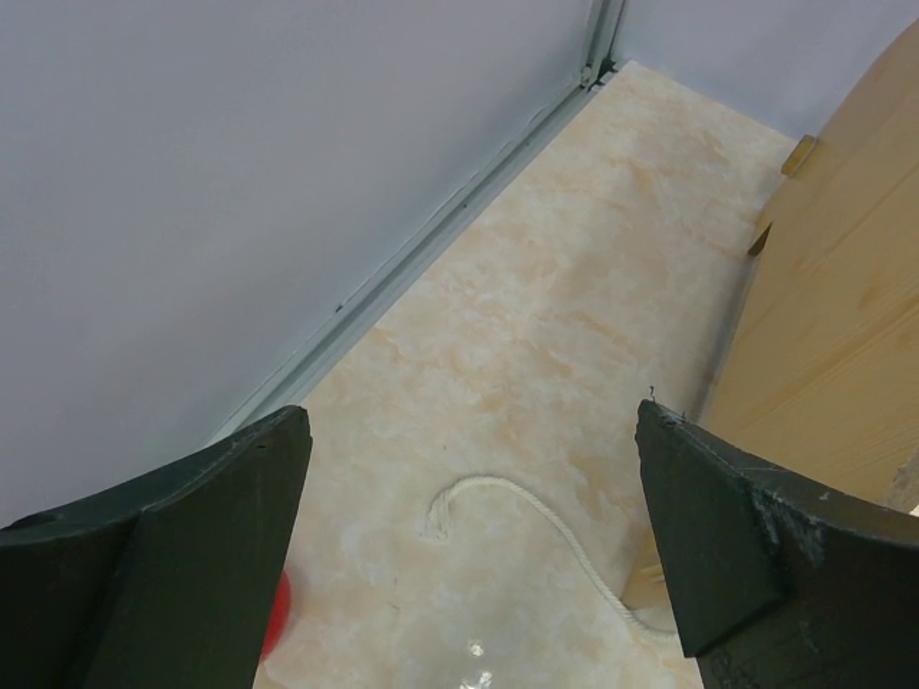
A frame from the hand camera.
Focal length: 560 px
- What lateral offset do the fingertips have to make up to be aligned with the red ball at pixel x=285, y=613? Reply in plain English.
- Roughly 11.2 centimeters to the left for the red ball at pixel x=285, y=613.
